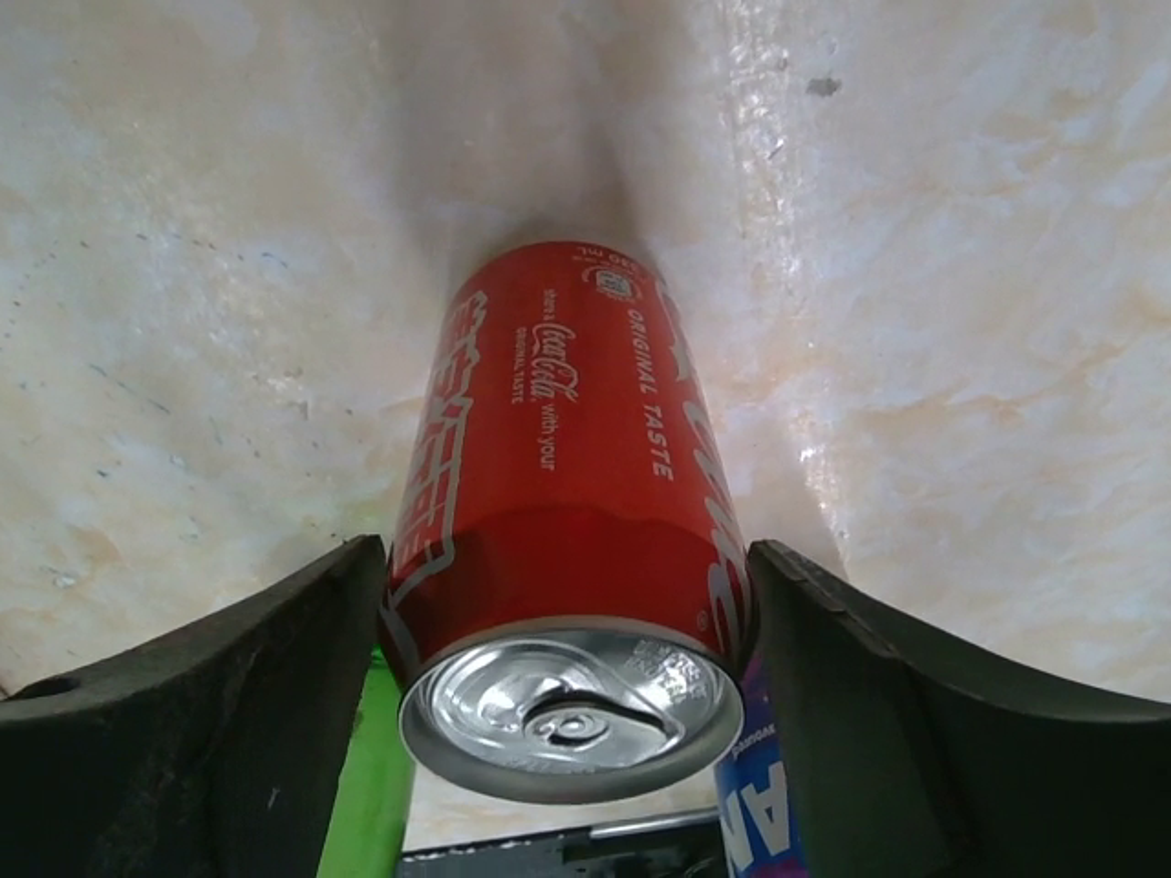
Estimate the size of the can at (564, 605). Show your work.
Physical span ≈ 12.0 cm
Opposite edges: (495, 259), (603, 799)
Span in the image = √((603 − 495)² + (799 − 259)²) = 551 px
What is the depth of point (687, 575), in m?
0.104
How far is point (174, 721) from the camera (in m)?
0.072
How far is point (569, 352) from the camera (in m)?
0.137
